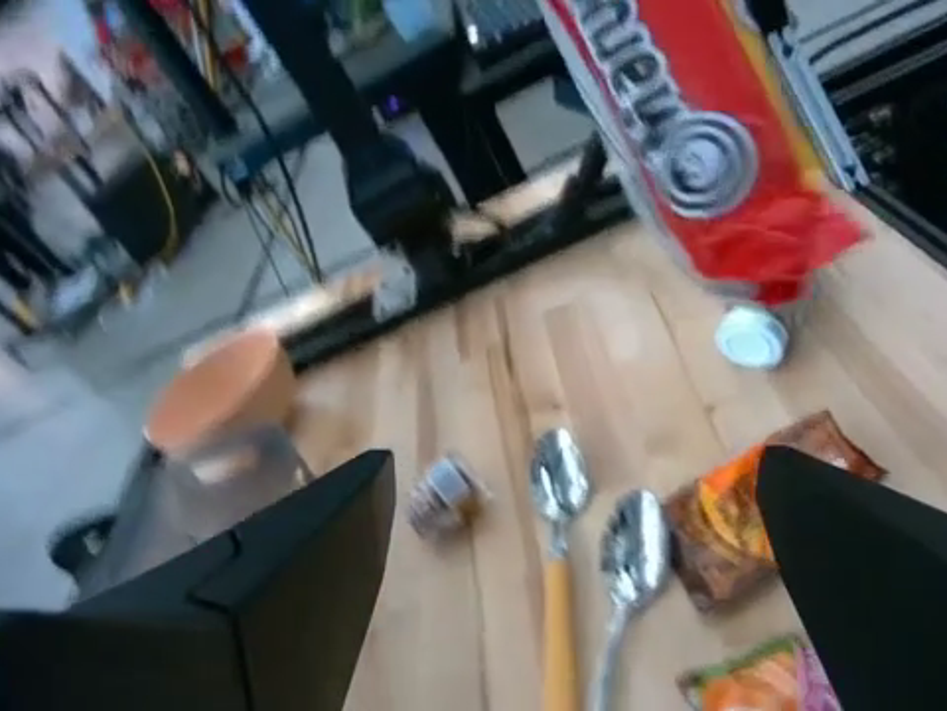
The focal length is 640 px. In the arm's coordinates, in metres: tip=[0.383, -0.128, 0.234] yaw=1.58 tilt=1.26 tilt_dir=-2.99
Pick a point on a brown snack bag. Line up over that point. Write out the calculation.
Brown snack bag: pixel (721, 561)
Going straight down, the gripper lands: below the picture
Error right in the picture ≈ 0.000 m
Error up in the picture ≈ 0.126 m
Picture right, in the arm's axes = (cos(yaw), sin(yaw)) = (cos(1.58), sin(1.58)) = (-0.009, 1.000)
Picture up, in the arm's axes = (-sin(yaw), cos(yaw)) = (-1.000, -0.009)
Move = error right × picture right + error up × picture up = 0.000 × (-0.009, 1.000) + 0.126 × (-1.000, -0.009) = (-0.126, -0.001) m
Goal = tip + move = (0.383, -0.128) + (-0.126, -0.001) = (0.257, -0.129) m
Distance to move = √((-0.126)² + (-0.001)²) = 0.126 m
Already lined up (within 0.02 m)? 0.126 ≥ 0.02, so no
